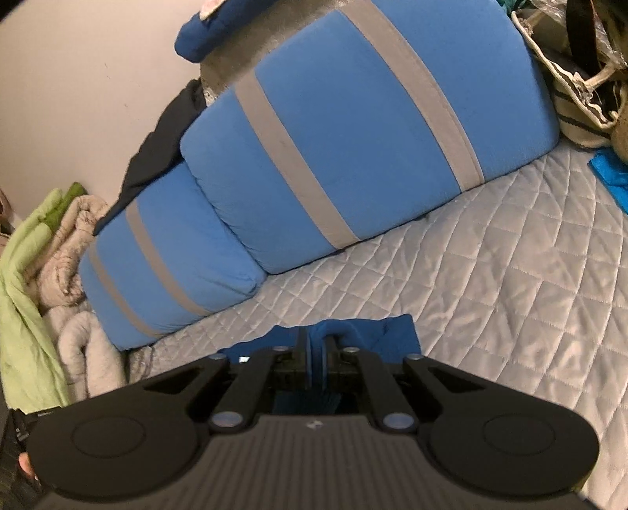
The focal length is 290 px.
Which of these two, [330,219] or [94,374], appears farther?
[94,374]

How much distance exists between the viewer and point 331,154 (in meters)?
0.381

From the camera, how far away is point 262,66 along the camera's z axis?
0.360 meters

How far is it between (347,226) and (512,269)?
250mm

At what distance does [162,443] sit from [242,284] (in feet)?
1.692

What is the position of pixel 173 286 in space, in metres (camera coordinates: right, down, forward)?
(-0.301, 0.047, 0.579)

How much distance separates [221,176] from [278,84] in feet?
0.576

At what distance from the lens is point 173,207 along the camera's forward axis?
519 mm

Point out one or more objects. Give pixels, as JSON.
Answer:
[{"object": "striped bag", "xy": [581, 90]}]

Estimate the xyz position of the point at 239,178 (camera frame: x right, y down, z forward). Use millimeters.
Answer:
(-117, -138, 440)

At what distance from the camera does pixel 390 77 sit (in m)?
0.305

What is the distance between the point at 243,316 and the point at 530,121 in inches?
23.48

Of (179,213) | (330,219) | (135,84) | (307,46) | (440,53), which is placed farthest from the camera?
(135,84)

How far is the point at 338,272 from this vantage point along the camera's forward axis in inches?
18.53

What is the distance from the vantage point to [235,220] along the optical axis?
486 mm

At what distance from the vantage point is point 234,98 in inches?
15.40

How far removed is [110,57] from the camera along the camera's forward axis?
528 mm

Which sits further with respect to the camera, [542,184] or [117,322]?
[117,322]
